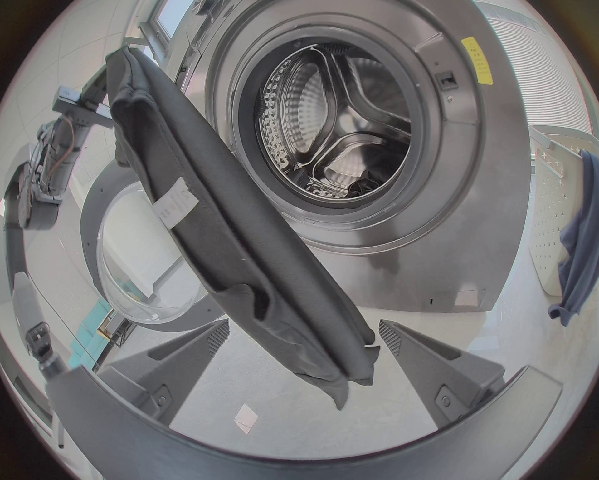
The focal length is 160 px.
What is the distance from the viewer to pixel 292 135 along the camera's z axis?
50.8cm

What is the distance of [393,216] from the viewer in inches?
9.23

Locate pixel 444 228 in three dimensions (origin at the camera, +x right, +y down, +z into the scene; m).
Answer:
(0.216, -0.017, 0.194)

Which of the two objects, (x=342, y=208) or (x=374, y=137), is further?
(x=374, y=137)

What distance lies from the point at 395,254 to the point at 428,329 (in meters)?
0.229

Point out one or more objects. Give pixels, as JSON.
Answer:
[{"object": "white label", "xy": [175, 204]}]

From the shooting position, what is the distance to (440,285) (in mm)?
253

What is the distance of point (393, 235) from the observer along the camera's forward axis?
0.258 metres

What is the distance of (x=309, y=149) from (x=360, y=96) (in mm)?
239

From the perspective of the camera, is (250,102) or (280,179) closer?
(250,102)

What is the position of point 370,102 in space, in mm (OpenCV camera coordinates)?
(185, -361, 324)

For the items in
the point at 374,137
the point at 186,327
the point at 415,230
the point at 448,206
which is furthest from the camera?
the point at 374,137

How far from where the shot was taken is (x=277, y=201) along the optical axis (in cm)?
33.4

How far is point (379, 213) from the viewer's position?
0.238m

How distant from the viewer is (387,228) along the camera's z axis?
0.257m

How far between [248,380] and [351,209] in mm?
579

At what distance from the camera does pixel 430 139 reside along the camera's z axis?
138 mm

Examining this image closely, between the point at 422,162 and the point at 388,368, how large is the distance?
0.406 m
